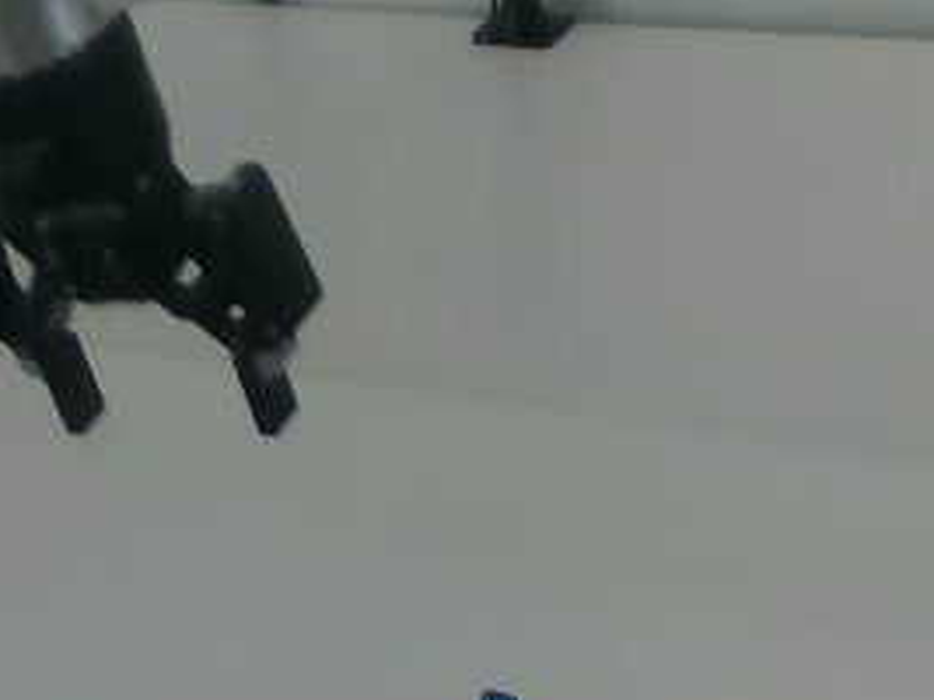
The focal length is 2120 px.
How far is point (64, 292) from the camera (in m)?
0.803
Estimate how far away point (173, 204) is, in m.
0.756
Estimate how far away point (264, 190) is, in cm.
75.2
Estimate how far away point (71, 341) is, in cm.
84.3
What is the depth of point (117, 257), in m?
0.766
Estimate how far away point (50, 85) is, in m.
0.720
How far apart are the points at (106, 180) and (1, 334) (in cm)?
11.7
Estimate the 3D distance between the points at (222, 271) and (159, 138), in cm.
5.7
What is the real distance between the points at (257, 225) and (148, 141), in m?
0.048
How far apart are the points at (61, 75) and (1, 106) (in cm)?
2.3
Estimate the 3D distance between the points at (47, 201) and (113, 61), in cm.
5.4
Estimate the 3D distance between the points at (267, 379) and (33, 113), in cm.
13.5
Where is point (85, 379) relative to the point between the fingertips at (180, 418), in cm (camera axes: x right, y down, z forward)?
-3.8, -1.6, 1.9
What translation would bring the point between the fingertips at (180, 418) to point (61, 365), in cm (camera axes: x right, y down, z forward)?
-4.7, -2.1, 0.6
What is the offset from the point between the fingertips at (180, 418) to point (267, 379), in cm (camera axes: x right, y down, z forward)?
3.3, -1.3, -4.5
